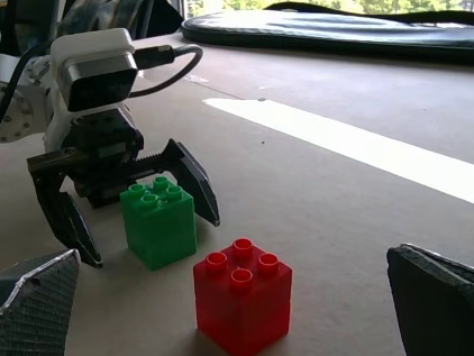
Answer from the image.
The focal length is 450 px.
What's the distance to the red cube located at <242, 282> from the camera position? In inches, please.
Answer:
7.0 inches
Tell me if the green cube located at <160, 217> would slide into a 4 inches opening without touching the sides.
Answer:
yes
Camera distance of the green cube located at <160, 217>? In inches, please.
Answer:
9.7 inches
